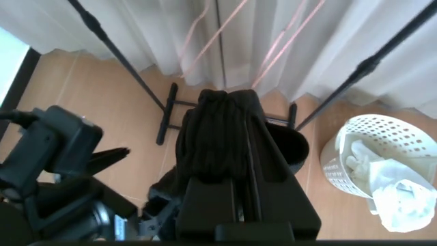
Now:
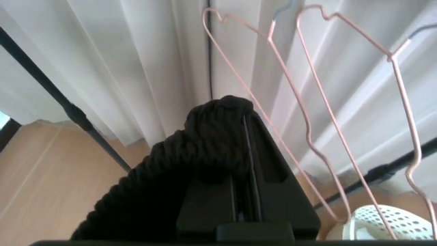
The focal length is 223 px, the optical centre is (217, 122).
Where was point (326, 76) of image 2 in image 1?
out of view
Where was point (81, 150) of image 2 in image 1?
[99, 77]
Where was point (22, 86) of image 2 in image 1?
[33, 10]
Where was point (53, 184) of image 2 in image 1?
[80, 107]
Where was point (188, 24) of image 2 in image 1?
out of view
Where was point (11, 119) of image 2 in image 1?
[31, 48]
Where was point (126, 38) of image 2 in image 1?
out of view
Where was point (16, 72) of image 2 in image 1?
out of view
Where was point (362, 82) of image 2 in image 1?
out of view
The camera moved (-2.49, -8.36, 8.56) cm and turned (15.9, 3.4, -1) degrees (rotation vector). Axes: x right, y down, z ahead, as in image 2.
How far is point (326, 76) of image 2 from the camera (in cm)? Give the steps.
Match in image 1: out of view, so can't triangulate
Depth by eye ≈ 62.1 cm
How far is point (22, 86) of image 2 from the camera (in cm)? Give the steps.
Match in image 1: (33, 10)
Lens distortion: small
Without the rotation = (33, 10) rotated by (-15.9, -3.4, 1) degrees = (30, 73)
Disparity in y = 73 − 86 = -13 px
Pixels from centre = 73 − 122 = -49 px
Depth = (focal length × move down − pixels from centre × move ahead) ÷ disparity = (223 × (-8.36) − (-49) × 8.56) ÷ (-13) = (-1864.28 − (-419.44)) ÷ (-13) = -1444.84 ÷ (-13) = 111.1 cm
